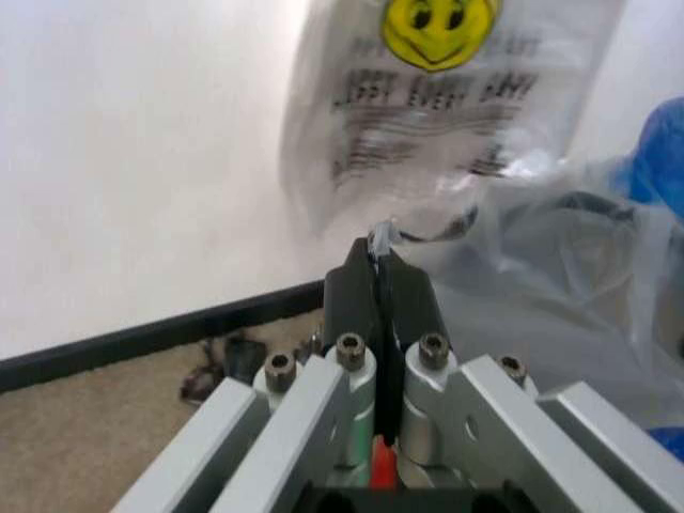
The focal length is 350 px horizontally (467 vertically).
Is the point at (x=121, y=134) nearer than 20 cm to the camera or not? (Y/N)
N.
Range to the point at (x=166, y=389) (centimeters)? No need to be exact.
Seen from the camera, the point at (x=166, y=389) lies at a depth of 51 cm.
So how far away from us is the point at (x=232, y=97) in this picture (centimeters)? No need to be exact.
Judging by eye, the point at (x=232, y=97) is 34 cm from the camera.
